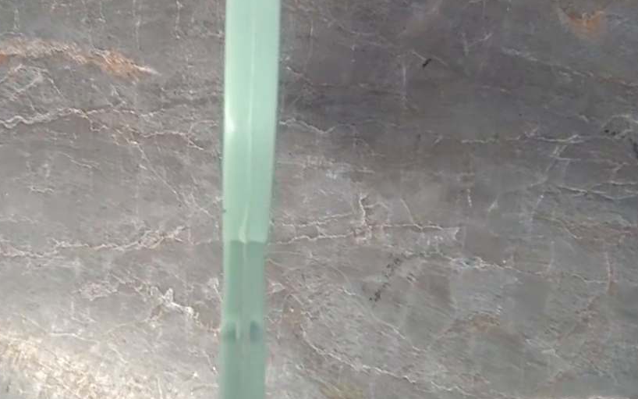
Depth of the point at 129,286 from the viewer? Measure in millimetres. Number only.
273
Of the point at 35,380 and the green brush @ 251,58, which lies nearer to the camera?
green brush @ 251,58
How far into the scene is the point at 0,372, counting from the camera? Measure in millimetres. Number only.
270
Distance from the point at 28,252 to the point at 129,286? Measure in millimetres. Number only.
61
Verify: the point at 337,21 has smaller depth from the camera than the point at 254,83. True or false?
False
